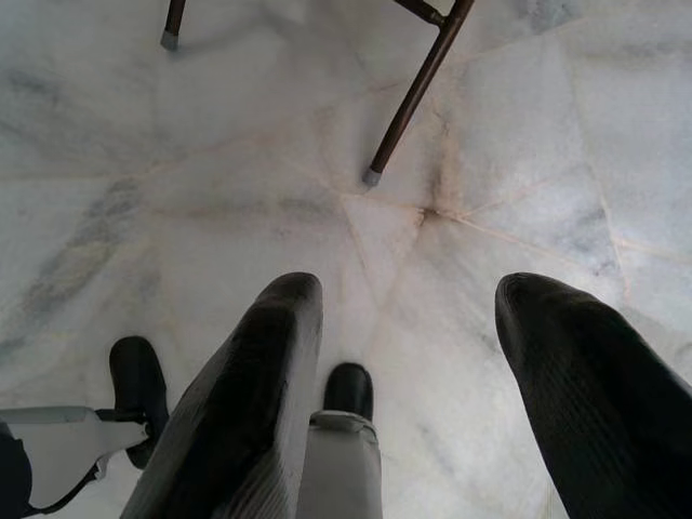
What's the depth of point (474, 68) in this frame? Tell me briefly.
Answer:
689 mm from the camera.
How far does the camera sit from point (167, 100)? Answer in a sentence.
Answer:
I'd estimate 713 mm.
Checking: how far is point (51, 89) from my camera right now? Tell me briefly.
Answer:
Estimated at 731 mm.
